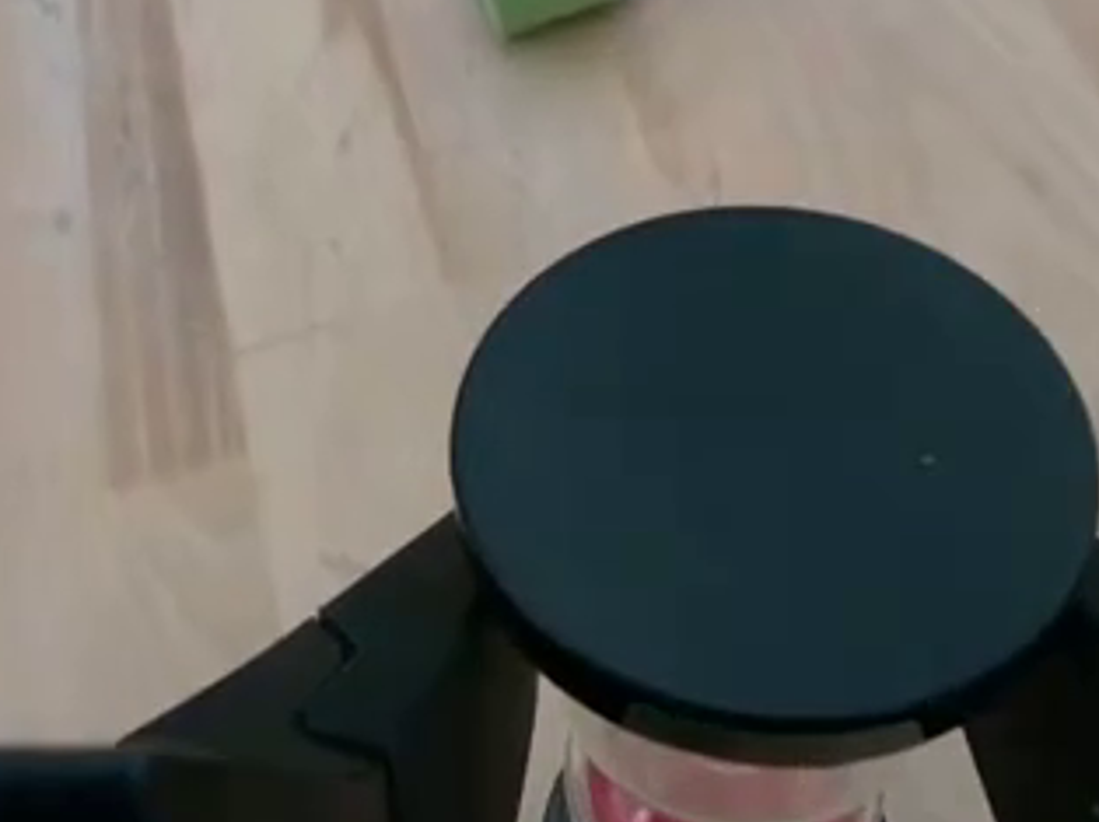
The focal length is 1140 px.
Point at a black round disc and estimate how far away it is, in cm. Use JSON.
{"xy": [778, 477], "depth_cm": 8.1}
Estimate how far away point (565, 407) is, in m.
0.085
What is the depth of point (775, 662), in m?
0.074
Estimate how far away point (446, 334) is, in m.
0.230
